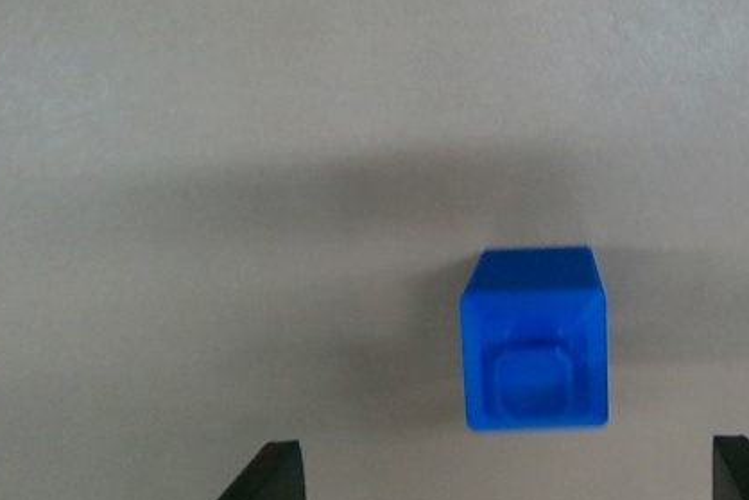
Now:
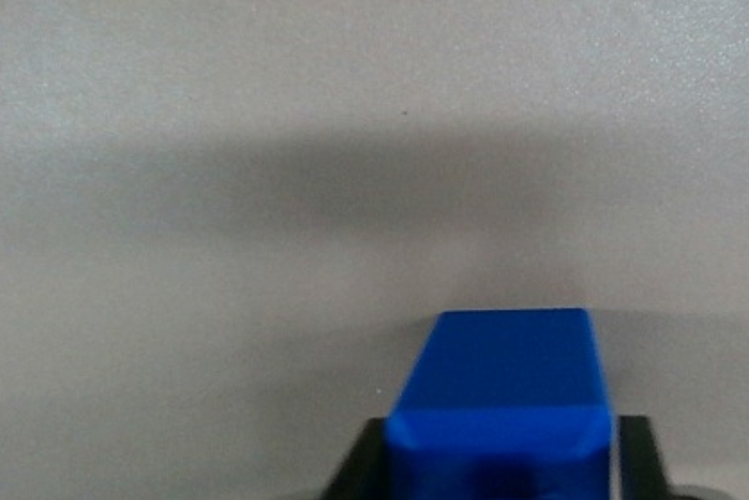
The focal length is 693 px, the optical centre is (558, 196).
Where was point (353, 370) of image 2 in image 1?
[424, 293]
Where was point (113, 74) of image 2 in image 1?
[251, 79]
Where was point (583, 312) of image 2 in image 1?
[588, 248]
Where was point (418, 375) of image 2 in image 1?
[481, 282]
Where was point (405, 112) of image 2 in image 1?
[462, 103]
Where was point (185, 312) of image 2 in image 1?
[301, 252]
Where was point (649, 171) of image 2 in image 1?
[638, 144]
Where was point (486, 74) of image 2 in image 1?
[519, 76]
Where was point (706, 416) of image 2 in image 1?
[682, 325]
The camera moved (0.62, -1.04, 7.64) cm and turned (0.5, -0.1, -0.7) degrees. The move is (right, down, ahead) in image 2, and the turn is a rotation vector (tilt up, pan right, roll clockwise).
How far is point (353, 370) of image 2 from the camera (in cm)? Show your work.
Same point in image 1: (424, 293)
Lens distortion: small
Corrected for the turn = (424, 293) rotated by (-0.5, 0.1, 0.7) degrees = (424, 298)
Shift in y = 298 - 370 = -72 px
Pixels from centre = 298 - 196 = 102 px
Depth = (focal length · move down - pixels from centre · move ahead) / shift = (693 · (-1.04) - 102 · 7.64) / (-72) = (-720.72 - 779.28) / (-72) = -1500 / (-72) = 20.8 cm
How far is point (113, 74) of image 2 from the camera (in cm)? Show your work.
Same point in image 1: (251, 79)
Lens distortion: small
Corrected for the turn = (251, 79) rotated by (-0.5, 0.1, 0.7) degrees = (254, 82)
Shift in x = 254 - 113 = 141 px
Pixels from centre = 254 - 558 = -304 px
Depth = (focal length · move right - pixels from centre · move ahead) / shift = (693 · 0.62 - (-304) · 7.64) / 141 = (429.66 - (-2322.56)) / 141 = 2752.22 / 141 = 19.5 cm
